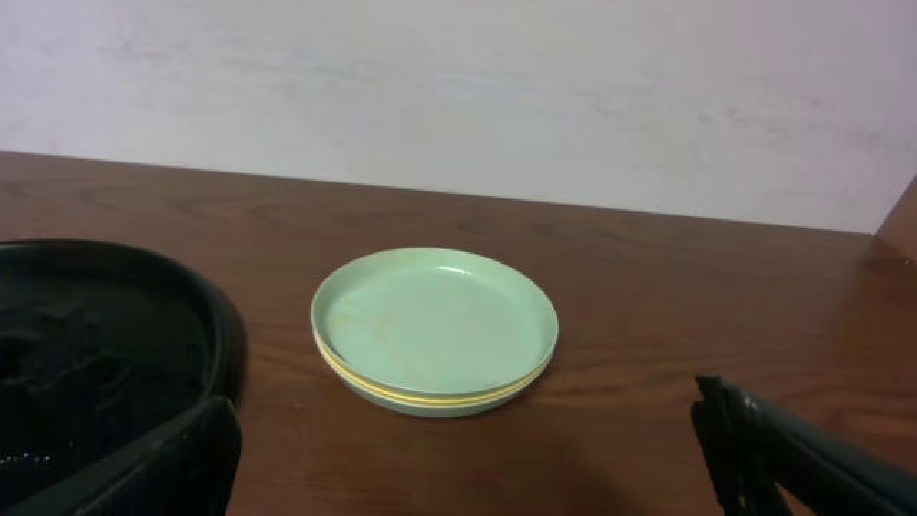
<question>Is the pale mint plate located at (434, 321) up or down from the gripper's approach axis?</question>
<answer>Down</answer>
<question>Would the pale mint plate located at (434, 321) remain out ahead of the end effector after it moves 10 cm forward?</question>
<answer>Yep</answer>
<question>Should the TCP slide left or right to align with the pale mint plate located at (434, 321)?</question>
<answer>Left</answer>
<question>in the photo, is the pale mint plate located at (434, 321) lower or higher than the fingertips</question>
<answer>Higher</answer>
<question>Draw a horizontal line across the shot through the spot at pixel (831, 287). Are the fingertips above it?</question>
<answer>Nope</answer>
